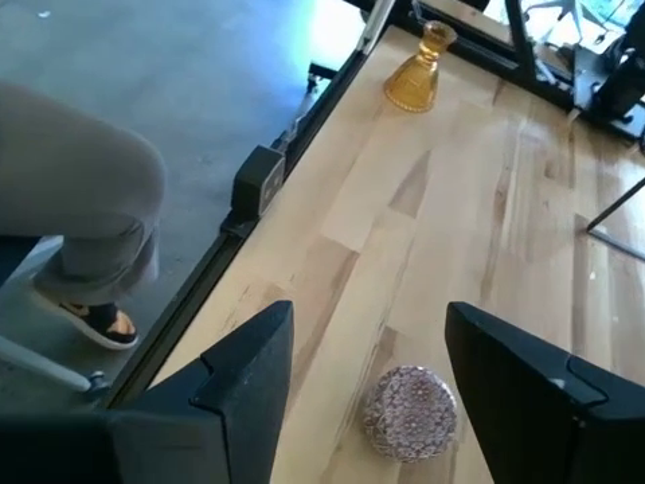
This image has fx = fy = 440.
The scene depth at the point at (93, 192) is 65.1 cm.
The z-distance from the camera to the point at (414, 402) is 29.7 cm.
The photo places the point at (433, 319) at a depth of 38.5 cm.
